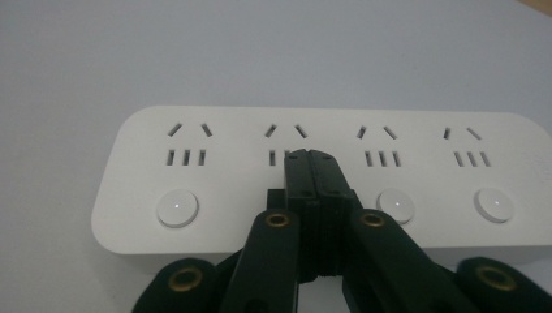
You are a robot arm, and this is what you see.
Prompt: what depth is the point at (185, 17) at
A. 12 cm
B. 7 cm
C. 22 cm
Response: C.

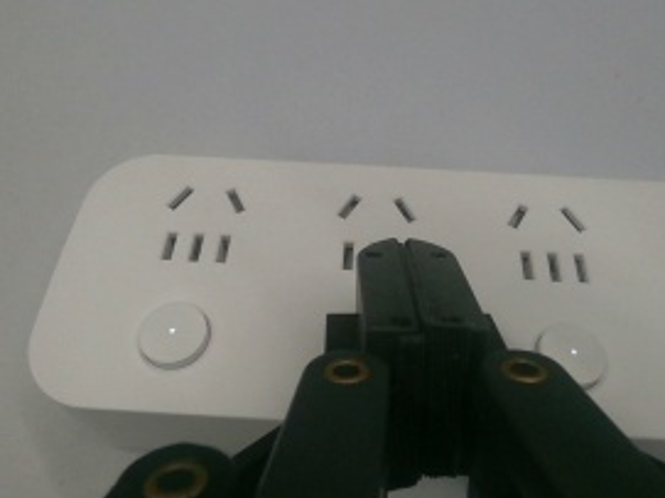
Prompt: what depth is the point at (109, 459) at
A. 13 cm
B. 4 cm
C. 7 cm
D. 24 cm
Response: A.

